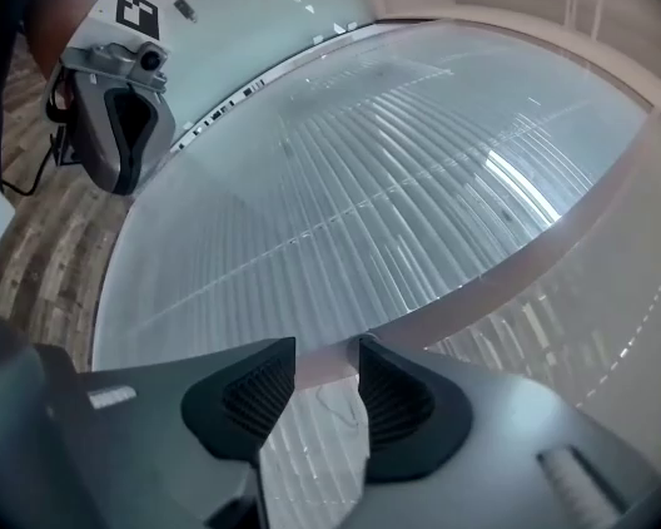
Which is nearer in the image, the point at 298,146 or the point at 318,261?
the point at 318,261

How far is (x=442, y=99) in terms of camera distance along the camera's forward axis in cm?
25.9

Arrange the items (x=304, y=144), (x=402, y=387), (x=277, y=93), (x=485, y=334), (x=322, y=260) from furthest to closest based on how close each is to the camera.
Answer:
(x=277, y=93) → (x=304, y=144) → (x=322, y=260) → (x=485, y=334) → (x=402, y=387)

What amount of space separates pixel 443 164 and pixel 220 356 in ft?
1.00

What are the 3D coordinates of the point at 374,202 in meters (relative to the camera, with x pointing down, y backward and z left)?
(-0.081, -0.238, -0.059)

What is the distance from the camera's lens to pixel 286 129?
0.39m

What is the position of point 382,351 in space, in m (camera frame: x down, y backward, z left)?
(0.040, -0.082, -0.023)

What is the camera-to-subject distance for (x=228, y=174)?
0.40 meters

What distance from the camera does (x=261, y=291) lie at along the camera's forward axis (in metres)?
0.25

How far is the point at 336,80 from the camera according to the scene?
16.45 inches

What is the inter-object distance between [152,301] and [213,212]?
25.2 centimetres

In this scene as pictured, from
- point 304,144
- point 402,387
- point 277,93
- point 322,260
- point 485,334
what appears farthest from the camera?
point 277,93

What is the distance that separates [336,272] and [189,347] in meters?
0.27

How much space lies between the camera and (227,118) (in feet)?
1.98

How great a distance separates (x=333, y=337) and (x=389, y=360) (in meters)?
0.13

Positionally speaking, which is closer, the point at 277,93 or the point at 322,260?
the point at 322,260

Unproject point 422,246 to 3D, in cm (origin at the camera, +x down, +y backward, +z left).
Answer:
(-1.9, -19.6, -10.1)

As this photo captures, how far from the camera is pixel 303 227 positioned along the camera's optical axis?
265 millimetres

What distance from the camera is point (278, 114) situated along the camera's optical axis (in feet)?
1.45

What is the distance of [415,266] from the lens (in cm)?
19.2

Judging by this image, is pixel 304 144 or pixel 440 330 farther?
pixel 304 144

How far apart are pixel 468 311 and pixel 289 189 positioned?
300mm

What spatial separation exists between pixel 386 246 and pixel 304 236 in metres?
0.11
